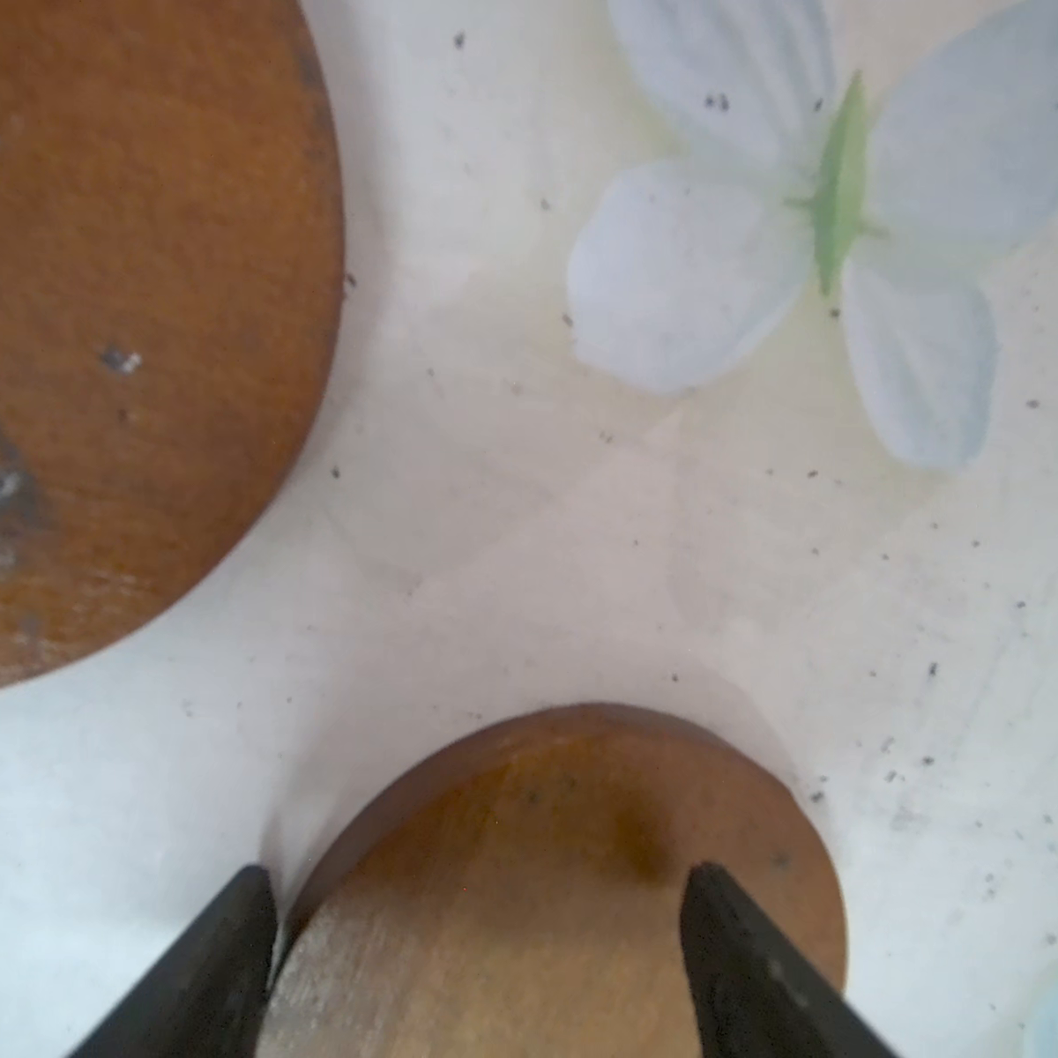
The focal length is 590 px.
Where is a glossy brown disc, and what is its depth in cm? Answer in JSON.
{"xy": [488, 909], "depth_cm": 9.2}
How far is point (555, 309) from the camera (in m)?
0.091
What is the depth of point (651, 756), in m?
0.094
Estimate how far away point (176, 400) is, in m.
0.073
